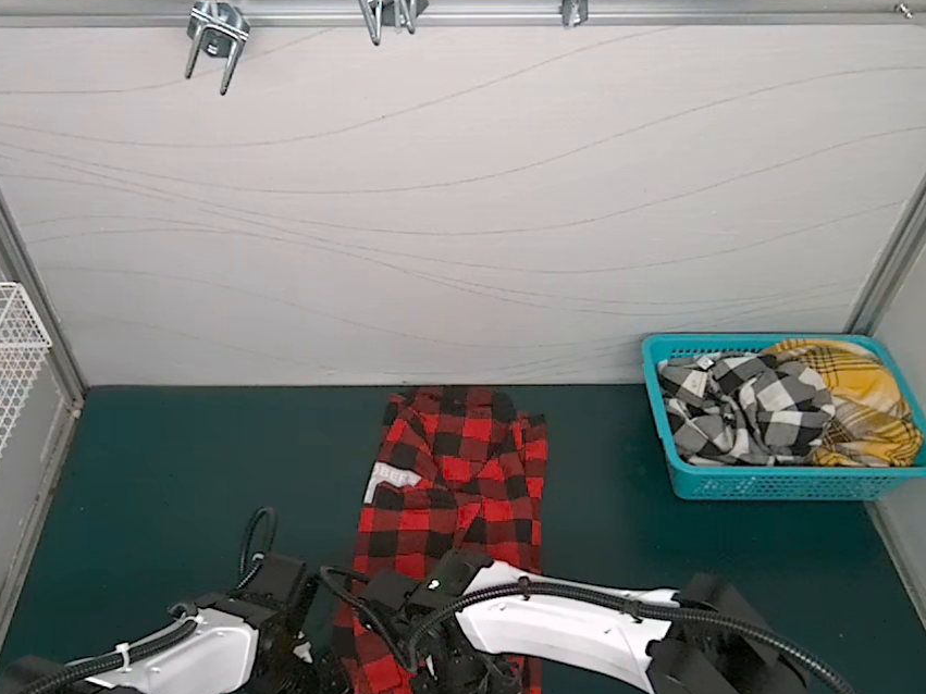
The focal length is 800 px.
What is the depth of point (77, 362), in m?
1.237
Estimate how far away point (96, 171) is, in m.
0.996
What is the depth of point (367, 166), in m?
0.982
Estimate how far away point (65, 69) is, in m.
0.898
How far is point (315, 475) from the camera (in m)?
1.110
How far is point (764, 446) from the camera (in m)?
1.078
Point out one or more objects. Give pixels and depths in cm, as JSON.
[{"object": "small metal clamp", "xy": [573, 5], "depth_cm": 80.1}, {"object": "horizontal aluminium rail", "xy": [211, 11], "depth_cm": 79.8}, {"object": "yellow plaid shirt", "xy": [871, 422], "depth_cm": 105.2}]
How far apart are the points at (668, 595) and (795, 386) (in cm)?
64.3
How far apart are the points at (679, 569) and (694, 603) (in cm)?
54.3
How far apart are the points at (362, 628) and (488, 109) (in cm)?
60.6
